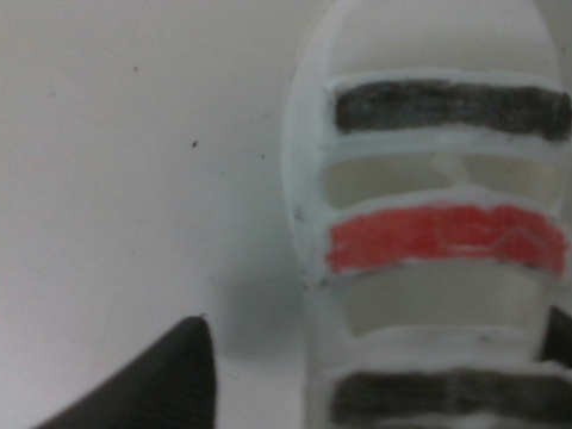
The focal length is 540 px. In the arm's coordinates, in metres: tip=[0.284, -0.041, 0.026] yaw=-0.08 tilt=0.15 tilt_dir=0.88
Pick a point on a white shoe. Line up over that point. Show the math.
White shoe: at (441, 240)
Where the gripper would land: (366, 315)
Gap right in the image ≈ 0.008 m
Gap up in the image ≈ 0.032 m
Image right, in the arm's axes = (cos(yaw), sin(yaw)) = (cos(-0.08), sin(-0.08)) = (0.997, -0.080)
Image up, in the arm's axes = (-sin(yaw), cos(yaw)) = (0.080, 0.997)
Move = gap right × image right + gap up × image up = 0.008 × (0.997, -0.080) + 0.032 × (0.080, 0.997) = (0.011, 0.031) m
New position = tip + move = (0.284, -0.041) + (0.011, 0.031) = (0.295, -0.010) m
Distance to move = √(0.011² + 0.031²) = 0.033 m
Lined up to begin with (within 0.02 m)? 0.033 ≥ 0.02, so no
